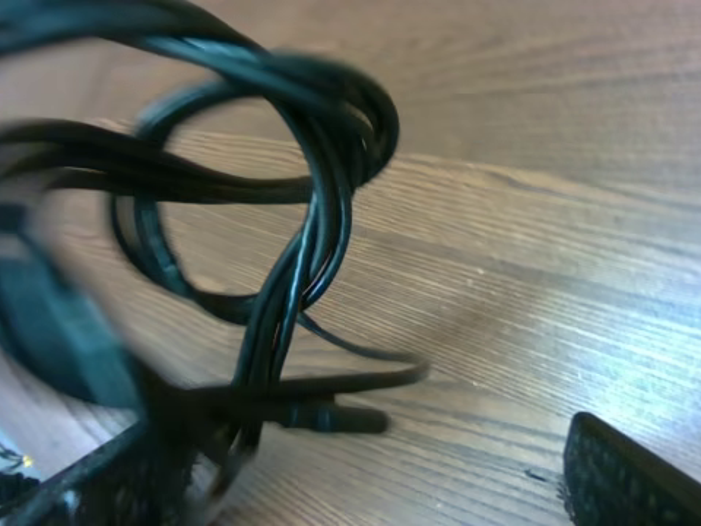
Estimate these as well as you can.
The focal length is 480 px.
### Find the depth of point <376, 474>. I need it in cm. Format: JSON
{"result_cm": 34.1}

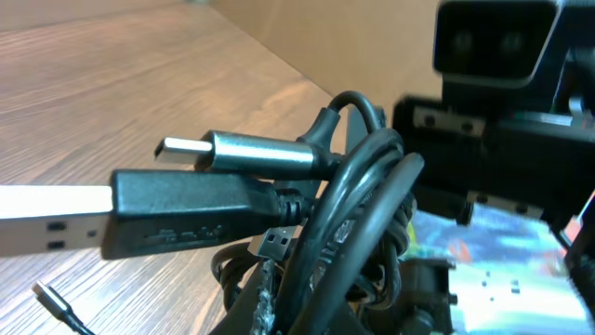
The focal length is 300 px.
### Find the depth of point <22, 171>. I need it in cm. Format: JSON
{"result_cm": 38.2}

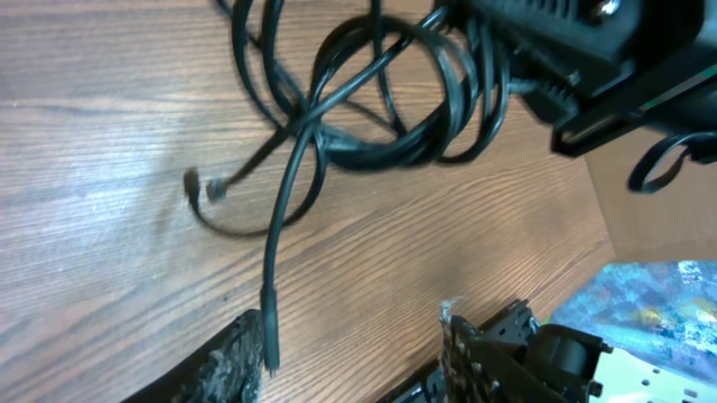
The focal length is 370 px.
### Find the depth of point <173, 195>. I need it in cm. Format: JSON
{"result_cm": 32.8}

